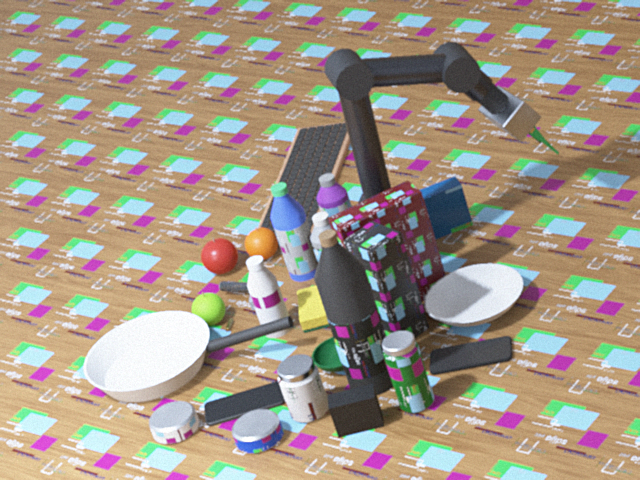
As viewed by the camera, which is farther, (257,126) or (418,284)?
(257,126)

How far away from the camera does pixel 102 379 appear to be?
4.05 m

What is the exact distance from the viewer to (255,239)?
166.70 inches

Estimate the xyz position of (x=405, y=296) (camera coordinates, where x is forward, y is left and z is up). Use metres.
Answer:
(3.856, -0.150, -0.099)

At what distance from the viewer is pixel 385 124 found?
4594 mm

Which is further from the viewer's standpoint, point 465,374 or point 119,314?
point 119,314

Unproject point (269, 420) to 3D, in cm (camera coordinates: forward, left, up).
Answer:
(374.8, 8.6, -30.8)

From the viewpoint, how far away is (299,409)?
3.75 metres

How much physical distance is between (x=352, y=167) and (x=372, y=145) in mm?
545

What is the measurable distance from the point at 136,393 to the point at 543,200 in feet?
2.83

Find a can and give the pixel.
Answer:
(257, 431)

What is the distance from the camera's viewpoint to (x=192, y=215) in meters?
4.49

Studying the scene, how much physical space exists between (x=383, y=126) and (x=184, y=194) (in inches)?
17.27

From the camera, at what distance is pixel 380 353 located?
3752mm

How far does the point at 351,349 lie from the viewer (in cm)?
373.6

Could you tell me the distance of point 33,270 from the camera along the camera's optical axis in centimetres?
448.1

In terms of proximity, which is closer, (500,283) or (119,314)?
(500,283)

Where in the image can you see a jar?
(407, 372)

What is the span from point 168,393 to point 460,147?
0.86 metres
